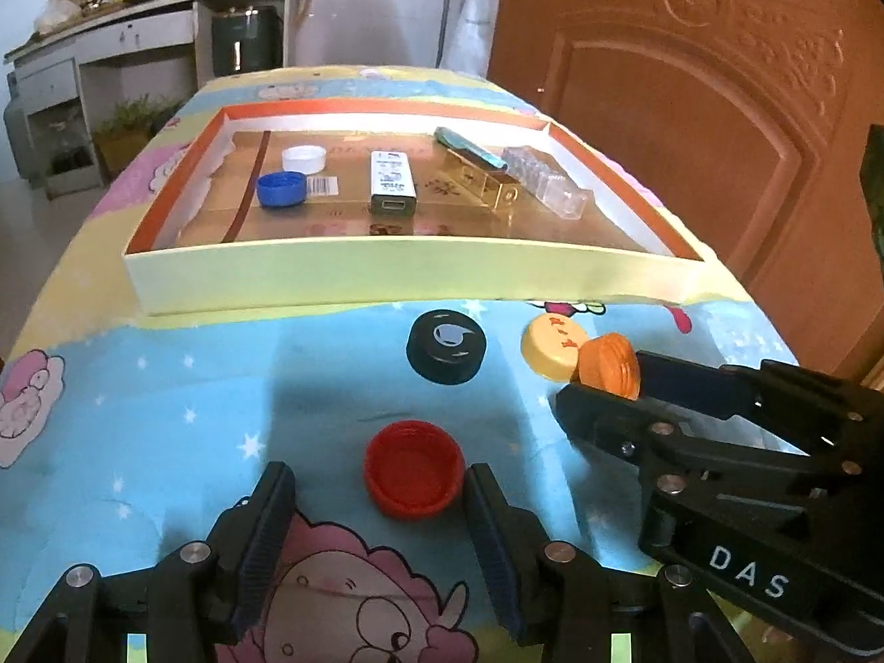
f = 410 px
Query: If the blue cap near 279,190 had been mistakenly moved to exactly where the black cap near 446,343 is, which way would it need to go back in the image, right or left?
Result: left
Query: Suppose another picture is butted against this photo's left edge. Is the blue cap near 279,190 nearer that shared border than the opposite edge?
Result: yes
Query: Calling sorted(objects, key=lambda o: o.y) on pixel coordinates with y pointing down, which is last, the blue cap near 279,190 or the black cap near 446,343?
Result: the black cap
Query: If you swept your eyes down from the top edge of the picture, which of the blue cap near 279,190 or the black cap near 446,343 would you come to first?
Result: the blue cap
